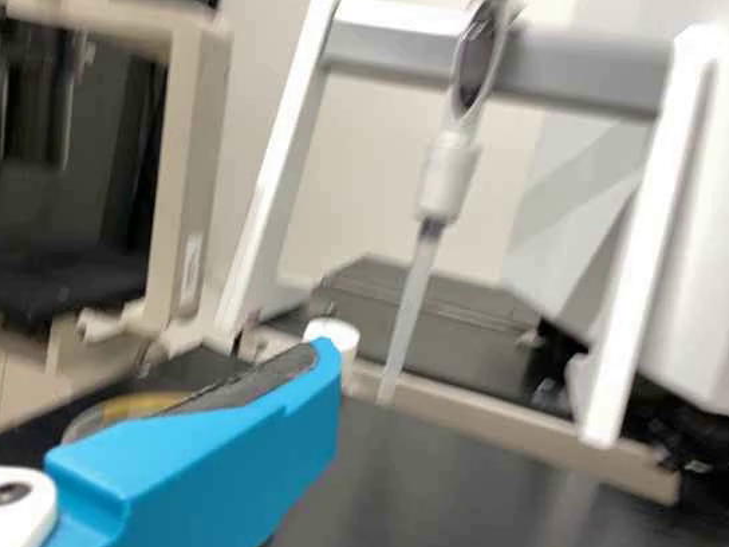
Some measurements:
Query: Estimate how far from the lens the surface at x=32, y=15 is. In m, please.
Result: approximately 0.457 meters
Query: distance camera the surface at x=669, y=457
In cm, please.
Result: approximately 39.8 centimeters
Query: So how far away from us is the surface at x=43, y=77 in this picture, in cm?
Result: approximately 46.6 centimeters
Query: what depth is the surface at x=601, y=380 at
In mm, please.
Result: approximately 397 millimeters
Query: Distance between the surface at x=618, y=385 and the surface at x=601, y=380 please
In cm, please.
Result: approximately 1.1 centimeters
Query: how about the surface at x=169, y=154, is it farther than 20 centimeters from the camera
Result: yes
